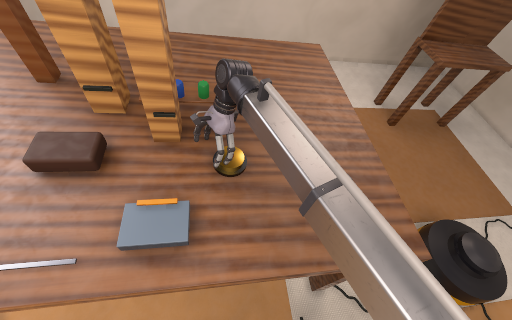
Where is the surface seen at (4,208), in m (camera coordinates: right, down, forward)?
(-0.628, 0.121, 0.595)

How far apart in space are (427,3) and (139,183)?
10.168ft

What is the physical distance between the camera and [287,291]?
1.270m

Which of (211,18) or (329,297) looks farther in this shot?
(211,18)

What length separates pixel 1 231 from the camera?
1.852ft

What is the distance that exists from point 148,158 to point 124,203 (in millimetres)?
156

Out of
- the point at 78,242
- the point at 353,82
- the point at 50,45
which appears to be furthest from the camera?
the point at 353,82

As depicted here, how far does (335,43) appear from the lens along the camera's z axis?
259.1cm

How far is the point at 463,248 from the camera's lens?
124.8 centimetres

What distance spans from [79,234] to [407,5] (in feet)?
10.272

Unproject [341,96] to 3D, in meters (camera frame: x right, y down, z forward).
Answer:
(0.388, -0.288, 1.084)

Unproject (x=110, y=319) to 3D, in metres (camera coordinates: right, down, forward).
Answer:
(-0.663, 0.727, 1.087)

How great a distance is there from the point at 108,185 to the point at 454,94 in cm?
347.0

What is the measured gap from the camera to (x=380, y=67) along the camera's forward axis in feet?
9.297

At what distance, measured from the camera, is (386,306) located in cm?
31.0

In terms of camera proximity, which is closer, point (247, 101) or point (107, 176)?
point (247, 101)

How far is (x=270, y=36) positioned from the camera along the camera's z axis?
7.997ft

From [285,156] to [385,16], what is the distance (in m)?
2.767

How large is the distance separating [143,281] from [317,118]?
2.619ft

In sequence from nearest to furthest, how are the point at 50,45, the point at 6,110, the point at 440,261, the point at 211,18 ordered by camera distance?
the point at 6,110
the point at 50,45
the point at 440,261
the point at 211,18

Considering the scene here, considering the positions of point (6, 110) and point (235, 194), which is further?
point (6, 110)

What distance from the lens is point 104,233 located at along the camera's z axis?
59.5 cm

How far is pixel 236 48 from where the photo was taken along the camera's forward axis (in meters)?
1.191
